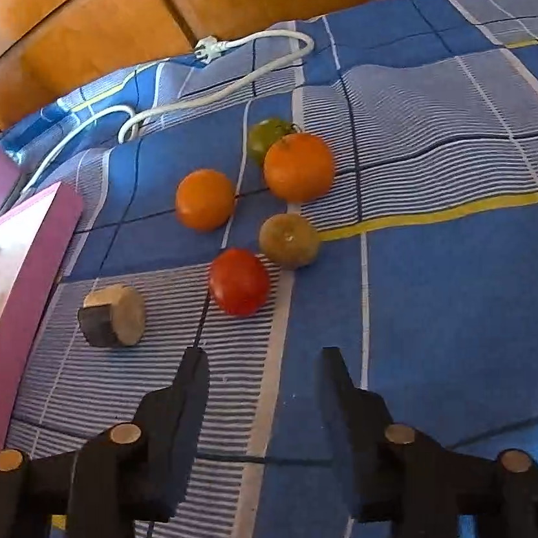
is the red tomato thinner than 0.01 m across
(yes/no)
Answer:
No.
Which is the more faraway one, the red tomato or the blue checked cloth? Reply in plain English.
Answer:
In this photo, of the red tomato and the blue checked cloth, the more distant one is the red tomato.
